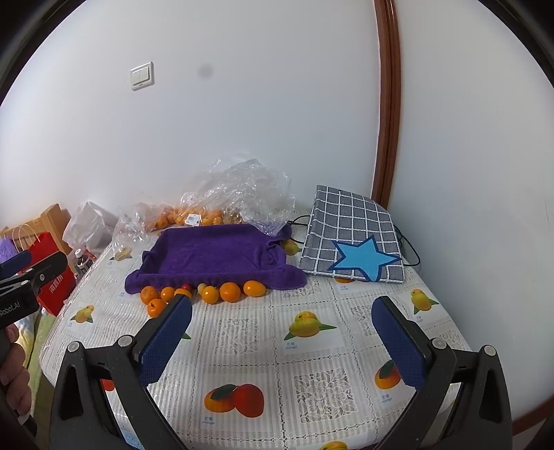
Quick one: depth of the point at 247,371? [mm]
Approx. 264 millimetres
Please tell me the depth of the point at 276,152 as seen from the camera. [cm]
Approx. 65.1 centimetres
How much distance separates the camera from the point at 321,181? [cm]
Approx. 71.8 centimetres
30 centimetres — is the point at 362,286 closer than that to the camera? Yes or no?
No
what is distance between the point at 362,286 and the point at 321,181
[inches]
Approx. 16.8 inches
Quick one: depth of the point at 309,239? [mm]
Approx. 526 millimetres
